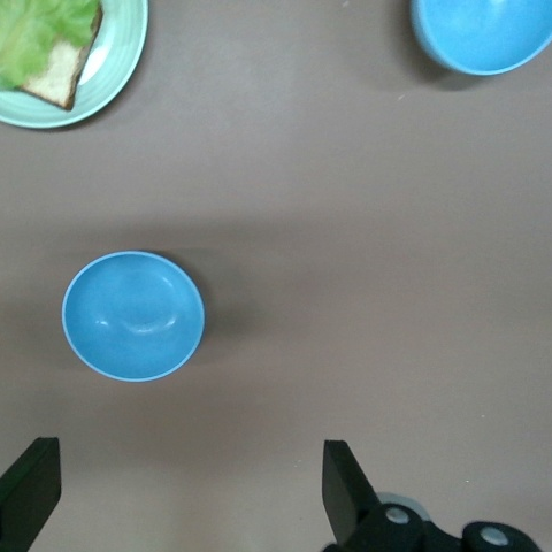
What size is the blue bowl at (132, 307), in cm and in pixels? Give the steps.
Real span: about 13.4 cm
Opposite edges: (62, 316), (204, 316)
Span in the image = 204 - 62 = 142 px
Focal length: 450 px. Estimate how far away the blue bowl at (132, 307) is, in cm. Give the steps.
Distance from the camera = focal length * real span / span in the image = 450 * 13.4 / 142 = 42.5 cm
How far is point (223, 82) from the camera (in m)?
0.42
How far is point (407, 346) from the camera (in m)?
0.52
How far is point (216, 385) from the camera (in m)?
0.52
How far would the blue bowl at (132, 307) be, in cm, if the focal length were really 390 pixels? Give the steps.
Distance from the camera = focal length * real span / span in the image = 390 * 13.4 / 142 = 36.8 cm
